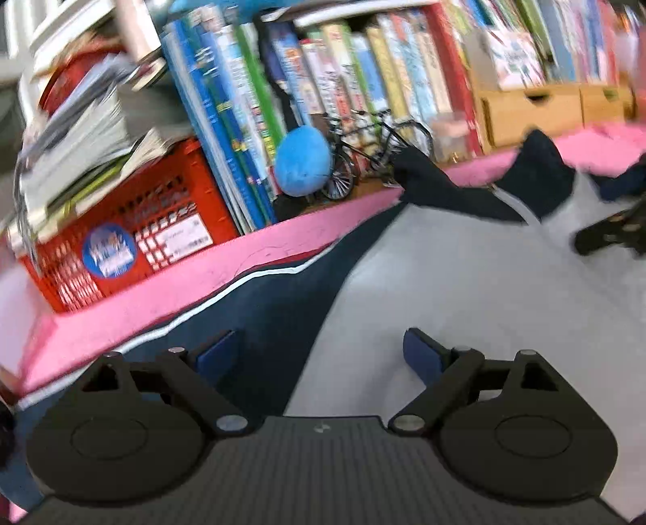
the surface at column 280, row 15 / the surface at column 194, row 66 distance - 12 cm
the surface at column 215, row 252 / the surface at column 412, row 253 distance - 23 cm
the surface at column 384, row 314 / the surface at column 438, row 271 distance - 4 cm
